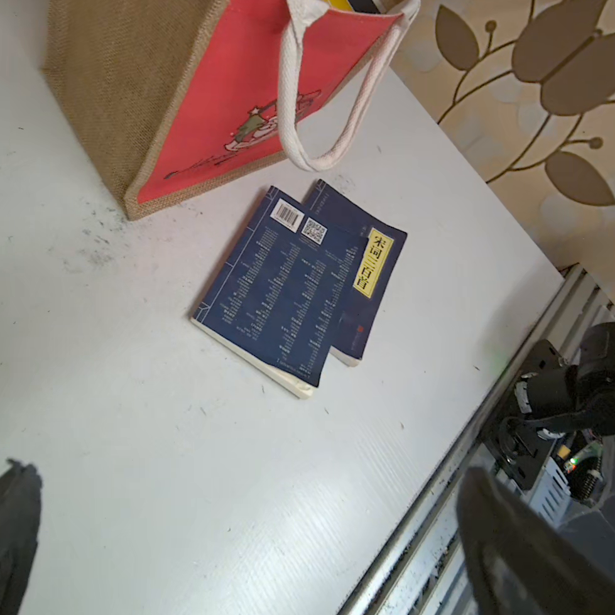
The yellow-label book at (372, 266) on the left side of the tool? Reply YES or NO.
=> NO.
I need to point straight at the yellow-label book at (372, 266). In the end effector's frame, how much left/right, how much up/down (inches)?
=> Move the gripper 5.6 inches to the right and 5.8 inches down.
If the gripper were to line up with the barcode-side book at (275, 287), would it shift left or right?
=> I'd say right.
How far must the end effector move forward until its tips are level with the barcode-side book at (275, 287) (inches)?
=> Around 11.8 inches to go.
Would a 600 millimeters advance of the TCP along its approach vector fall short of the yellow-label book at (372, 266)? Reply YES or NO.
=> NO.
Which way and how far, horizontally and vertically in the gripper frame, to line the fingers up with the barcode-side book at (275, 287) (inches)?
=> To center the barcode-side book at (275, 287) on the tool axis, the gripper moves 1.0 inches to the right and 5.3 inches down.
